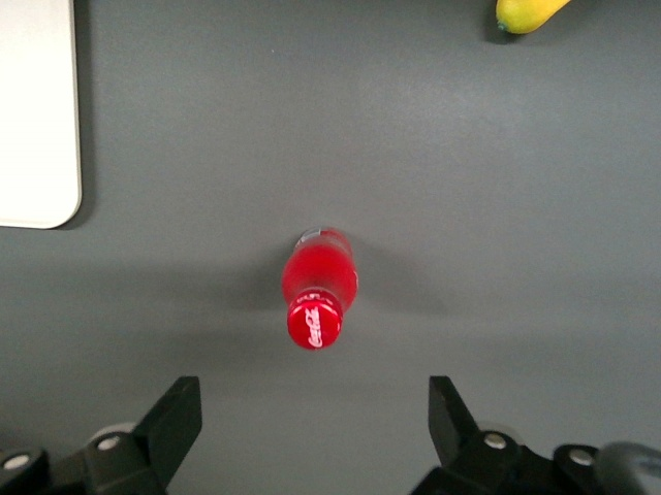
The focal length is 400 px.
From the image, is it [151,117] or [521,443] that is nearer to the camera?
[151,117]

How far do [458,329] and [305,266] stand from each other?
21.5 centimetres

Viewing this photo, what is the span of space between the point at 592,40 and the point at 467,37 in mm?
113

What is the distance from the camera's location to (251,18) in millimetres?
339

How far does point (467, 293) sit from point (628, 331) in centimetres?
17.4

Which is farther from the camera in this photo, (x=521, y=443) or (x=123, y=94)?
(x=521, y=443)

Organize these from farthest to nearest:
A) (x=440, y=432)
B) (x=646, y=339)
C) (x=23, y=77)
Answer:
(x=646, y=339)
(x=23, y=77)
(x=440, y=432)

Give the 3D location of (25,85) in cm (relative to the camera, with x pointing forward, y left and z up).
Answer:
(34.2, 26.9, 14.1)

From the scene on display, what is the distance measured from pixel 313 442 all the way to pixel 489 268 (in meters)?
0.252

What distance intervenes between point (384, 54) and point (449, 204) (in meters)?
0.147

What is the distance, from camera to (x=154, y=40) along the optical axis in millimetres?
340

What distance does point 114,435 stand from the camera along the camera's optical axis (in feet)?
0.321

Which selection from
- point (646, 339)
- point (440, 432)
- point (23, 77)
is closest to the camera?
point (440, 432)

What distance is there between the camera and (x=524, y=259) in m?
0.384

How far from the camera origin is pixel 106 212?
365 mm

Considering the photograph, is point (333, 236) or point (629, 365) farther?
point (629, 365)

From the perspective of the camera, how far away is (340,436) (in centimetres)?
41.1

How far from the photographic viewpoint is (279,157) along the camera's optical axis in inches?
14.19

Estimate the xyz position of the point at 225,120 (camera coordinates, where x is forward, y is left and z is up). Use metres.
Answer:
(0.353, 0.098, 0.114)

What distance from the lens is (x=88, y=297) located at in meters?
0.378

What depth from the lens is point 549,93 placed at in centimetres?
35.7

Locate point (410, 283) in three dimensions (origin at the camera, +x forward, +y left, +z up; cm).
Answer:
(38.5, -7.2, -3.4)

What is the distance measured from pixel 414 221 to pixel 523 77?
16.0cm
